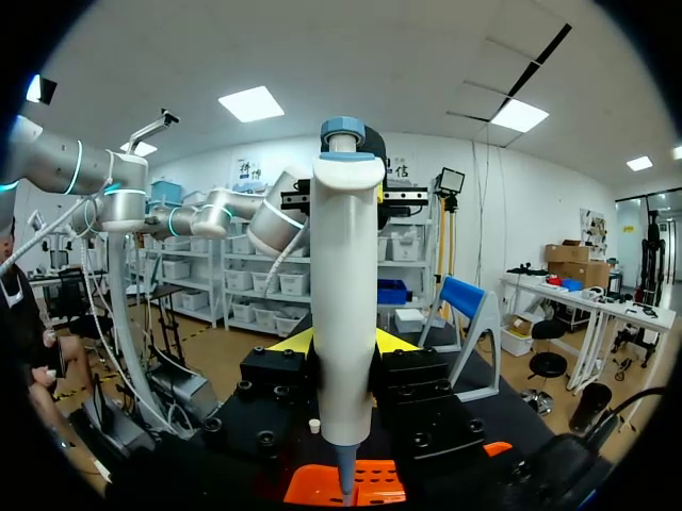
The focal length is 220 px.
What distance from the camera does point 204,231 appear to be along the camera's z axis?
27.24 inches

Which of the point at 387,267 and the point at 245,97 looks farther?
the point at 387,267

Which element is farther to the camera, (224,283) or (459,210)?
(459,210)

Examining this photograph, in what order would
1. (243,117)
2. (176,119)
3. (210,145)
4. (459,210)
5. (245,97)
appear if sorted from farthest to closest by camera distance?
(210,145) → (459,210) → (243,117) → (245,97) → (176,119)

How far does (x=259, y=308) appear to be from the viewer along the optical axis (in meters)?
2.422

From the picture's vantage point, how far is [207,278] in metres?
2.953

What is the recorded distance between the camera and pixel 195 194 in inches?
98.15

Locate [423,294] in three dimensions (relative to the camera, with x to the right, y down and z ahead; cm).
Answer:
(90.0, 52.5, 244.9)

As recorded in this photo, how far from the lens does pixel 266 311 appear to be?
2.328 metres

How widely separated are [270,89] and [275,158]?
1.177m

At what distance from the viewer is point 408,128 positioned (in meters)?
2.538

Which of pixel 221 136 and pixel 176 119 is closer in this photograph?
pixel 176 119

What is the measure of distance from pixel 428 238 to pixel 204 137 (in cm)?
342.1

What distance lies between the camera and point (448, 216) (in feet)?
8.397

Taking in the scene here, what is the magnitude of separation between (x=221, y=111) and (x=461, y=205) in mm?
3224

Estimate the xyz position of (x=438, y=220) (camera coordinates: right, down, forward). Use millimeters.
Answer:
(945, -285, 2141)

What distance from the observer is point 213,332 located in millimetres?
2274

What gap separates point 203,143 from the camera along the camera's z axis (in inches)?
106.98

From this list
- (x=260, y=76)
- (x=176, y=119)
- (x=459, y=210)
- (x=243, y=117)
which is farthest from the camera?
(x=459, y=210)

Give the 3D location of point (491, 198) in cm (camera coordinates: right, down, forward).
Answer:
(200.3, -69.0, 255.6)

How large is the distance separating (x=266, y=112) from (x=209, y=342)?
270.0 cm

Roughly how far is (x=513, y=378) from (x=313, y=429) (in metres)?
1.985

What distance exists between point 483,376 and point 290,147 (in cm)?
318.7
